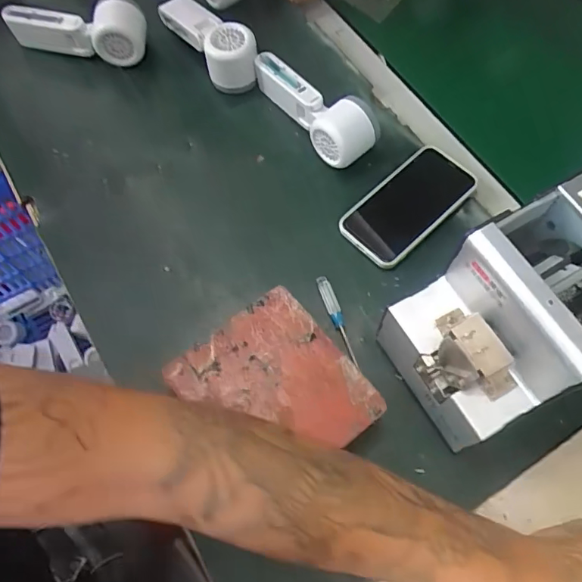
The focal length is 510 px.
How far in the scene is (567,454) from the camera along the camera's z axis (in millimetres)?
431

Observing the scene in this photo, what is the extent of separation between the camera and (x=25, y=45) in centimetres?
66.2

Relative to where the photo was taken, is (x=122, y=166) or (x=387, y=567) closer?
(x=387, y=567)

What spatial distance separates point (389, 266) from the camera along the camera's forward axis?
501 mm

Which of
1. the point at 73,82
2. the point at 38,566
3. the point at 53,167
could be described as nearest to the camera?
the point at 38,566

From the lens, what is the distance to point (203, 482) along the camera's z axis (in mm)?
274

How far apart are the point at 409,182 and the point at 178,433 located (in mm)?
365

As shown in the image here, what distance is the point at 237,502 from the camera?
27.6 cm

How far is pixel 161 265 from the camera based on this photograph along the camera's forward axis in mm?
516

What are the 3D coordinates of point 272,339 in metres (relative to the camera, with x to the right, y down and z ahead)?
(-0.016, 0.042, 0.438)

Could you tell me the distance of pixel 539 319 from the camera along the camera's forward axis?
33.5cm

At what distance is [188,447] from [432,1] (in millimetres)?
717

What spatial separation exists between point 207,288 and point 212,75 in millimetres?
256

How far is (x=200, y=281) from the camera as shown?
518 mm

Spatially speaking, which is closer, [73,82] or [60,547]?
[60,547]

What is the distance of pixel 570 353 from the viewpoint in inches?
12.59

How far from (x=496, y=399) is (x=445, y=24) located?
65.4cm

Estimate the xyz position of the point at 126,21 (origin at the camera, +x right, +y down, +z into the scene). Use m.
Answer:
(-0.188, -0.308, 0.598)

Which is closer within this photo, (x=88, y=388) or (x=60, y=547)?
(x=88, y=388)

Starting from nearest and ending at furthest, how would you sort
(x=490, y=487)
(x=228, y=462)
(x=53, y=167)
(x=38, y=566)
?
(x=228, y=462) < (x=490, y=487) < (x=38, y=566) < (x=53, y=167)

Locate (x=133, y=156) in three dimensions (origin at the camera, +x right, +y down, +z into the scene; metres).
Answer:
(-0.186, -0.160, 0.616)

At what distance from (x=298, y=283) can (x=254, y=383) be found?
0.400 ft

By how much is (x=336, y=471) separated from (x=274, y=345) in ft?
0.529
